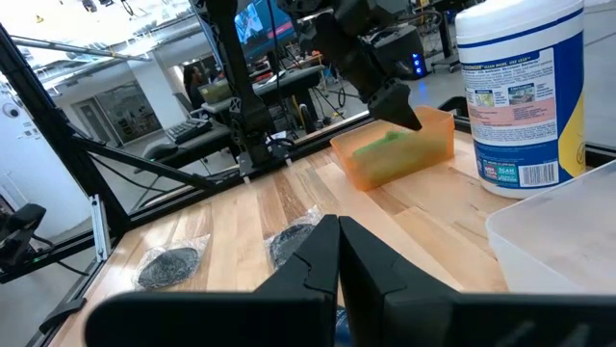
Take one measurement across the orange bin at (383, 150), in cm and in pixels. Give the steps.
Actual span ~ 18.1 cm
Edges: (343, 167), (454, 123)
Span in the image = sqrt((454 - 343)**2 + (167 - 123)**2) = 119 px
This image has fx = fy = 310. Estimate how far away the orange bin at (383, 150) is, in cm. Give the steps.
Depth = focal length * actual span / span in the image = 310 * 18.1 / 119 = 47.2 cm
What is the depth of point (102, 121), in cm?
457.3
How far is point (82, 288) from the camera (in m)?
0.54
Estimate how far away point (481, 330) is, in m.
0.04
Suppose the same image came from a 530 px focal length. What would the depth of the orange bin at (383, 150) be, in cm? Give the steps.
Depth = focal length * actual span / span in the image = 530 * 18.1 / 119 = 80.6 cm
